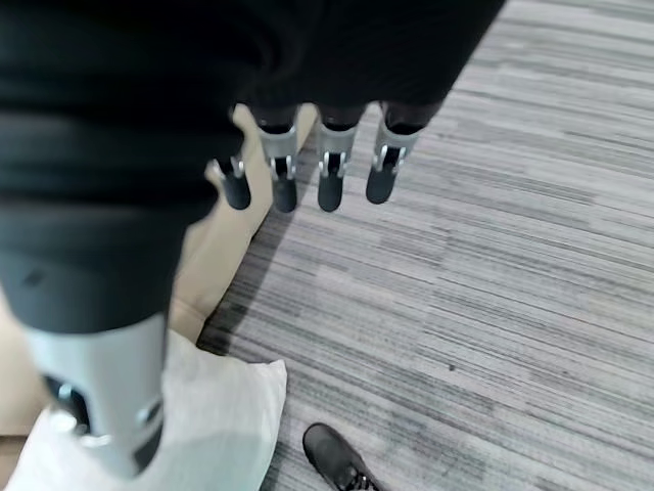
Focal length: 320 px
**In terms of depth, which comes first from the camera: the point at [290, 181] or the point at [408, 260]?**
Weighing the point at [290, 181] against the point at [408, 260] for camera distance, the nearer is the point at [290, 181].

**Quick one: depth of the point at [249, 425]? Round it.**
In this image, the depth of the point at [249, 425] is roughly 45 centimetres.

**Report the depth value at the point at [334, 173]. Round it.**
Judging by eye, the point at [334, 173] is 17 centimetres from the camera.

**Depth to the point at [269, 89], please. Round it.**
The distance from the camera to the point at [269, 89] comes out to 8 centimetres.

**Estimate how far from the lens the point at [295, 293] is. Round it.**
From the lens, the point at [295, 293] is about 65 centimetres away.

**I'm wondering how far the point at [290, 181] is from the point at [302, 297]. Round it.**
The vector from the point at [302, 297] to the point at [290, 181] has a length of 49 centimetres.

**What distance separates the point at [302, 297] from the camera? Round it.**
From the viewpoint of this photo, the point at [302, 297] is 65 centimetres away.

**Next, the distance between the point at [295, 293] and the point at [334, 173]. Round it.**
The vector from the point at [295, 293] to the point at [334, 173] has a length of 50 centimetres.

